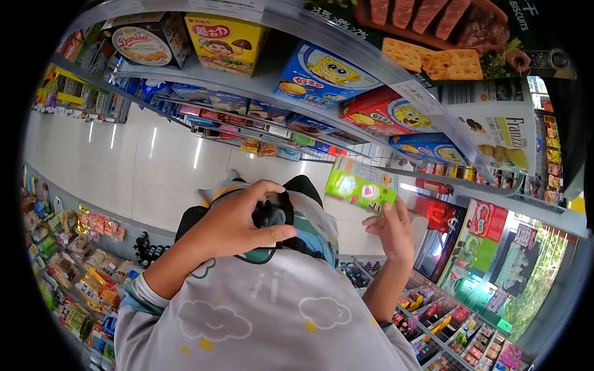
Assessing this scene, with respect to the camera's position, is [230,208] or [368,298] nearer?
[230,208]

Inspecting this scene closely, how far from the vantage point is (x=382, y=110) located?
8.90 inches

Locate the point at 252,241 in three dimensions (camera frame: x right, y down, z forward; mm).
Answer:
(-75, 71, 228)

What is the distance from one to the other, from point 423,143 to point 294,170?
1320mm

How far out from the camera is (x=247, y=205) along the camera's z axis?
0.24 m

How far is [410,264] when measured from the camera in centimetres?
33.1

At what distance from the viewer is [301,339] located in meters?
0.16

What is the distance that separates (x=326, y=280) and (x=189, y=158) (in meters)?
2.50

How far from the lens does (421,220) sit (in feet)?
5.03

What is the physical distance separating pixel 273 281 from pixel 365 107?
0.28m

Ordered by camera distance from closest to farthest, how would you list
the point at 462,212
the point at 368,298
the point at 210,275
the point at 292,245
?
the point at 210,275 → the point at 292,245 → the point at 368,298 → the point at 462,212

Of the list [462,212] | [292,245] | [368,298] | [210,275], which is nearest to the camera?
[210,275]

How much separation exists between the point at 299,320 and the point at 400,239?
0.777 ft

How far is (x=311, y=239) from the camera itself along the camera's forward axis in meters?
0.35

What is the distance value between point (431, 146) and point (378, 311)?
355 millimetres

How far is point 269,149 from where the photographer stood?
112.8cm

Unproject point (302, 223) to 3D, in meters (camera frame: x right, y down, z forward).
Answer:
(-0.016, 0.072, 0.364)

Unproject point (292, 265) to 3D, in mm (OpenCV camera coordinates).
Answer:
(-28, 117, 262)

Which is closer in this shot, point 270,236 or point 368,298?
point 270,236

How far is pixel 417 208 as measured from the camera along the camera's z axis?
7.006 feet

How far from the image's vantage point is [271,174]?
4.588 ft

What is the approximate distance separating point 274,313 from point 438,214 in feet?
7.52

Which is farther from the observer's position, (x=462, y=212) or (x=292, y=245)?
(x=462, y=212)
